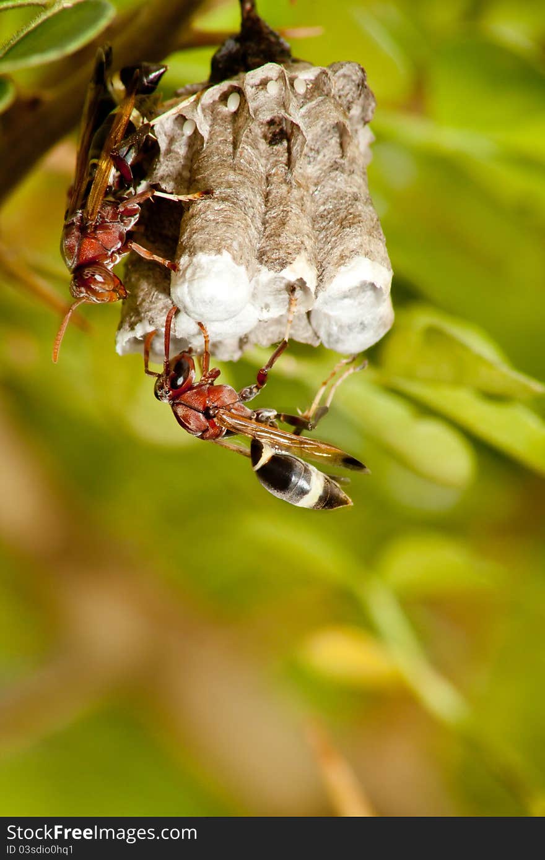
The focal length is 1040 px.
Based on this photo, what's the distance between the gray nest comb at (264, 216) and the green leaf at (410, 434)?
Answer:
2.6 cm.
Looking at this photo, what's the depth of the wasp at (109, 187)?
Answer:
7.3 cm.
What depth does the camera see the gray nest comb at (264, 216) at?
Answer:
7.0 cm.
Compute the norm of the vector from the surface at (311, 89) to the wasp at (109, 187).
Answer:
1.6 cm.
